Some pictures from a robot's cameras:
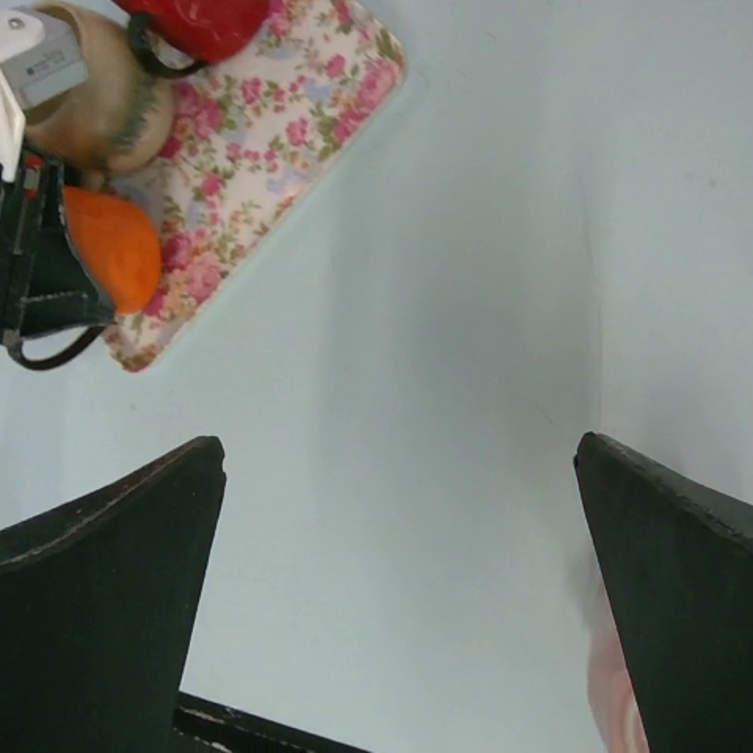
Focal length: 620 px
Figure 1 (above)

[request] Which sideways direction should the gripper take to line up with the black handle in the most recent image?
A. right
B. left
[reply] B
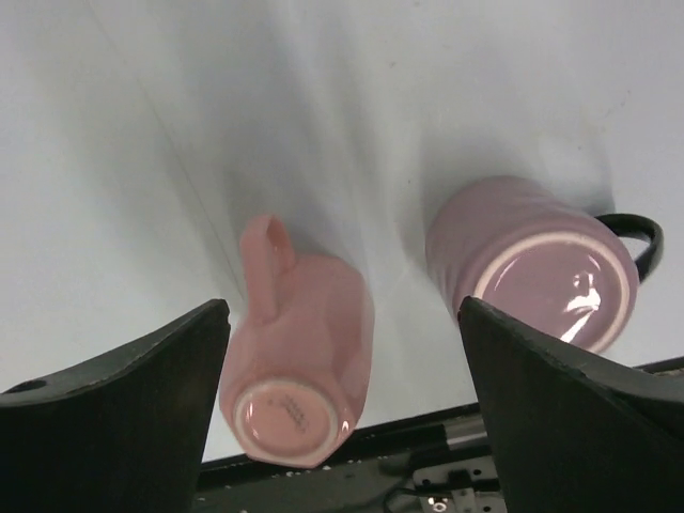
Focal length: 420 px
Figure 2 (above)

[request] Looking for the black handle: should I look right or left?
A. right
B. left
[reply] A
